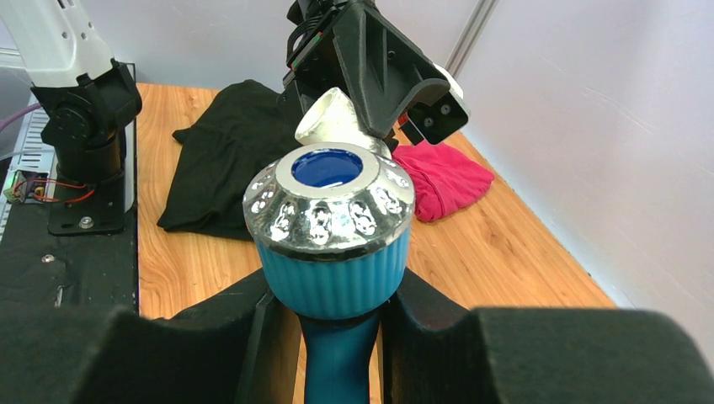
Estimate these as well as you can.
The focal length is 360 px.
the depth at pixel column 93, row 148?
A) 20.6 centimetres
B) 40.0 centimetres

B) 40.0 centimetres

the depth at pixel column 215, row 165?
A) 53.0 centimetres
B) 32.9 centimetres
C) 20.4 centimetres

A) 53.0 centimetres

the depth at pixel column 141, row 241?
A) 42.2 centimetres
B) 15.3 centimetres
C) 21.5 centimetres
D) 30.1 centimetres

A) 42.2 centimetres

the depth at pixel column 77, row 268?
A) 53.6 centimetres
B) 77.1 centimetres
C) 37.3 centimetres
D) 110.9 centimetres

C) 37.3 centimetres

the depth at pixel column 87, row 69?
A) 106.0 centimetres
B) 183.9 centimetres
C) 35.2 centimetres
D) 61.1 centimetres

C) 35.2 centimetres

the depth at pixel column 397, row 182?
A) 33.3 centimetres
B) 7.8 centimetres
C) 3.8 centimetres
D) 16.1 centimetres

B) 7.8 centimetres

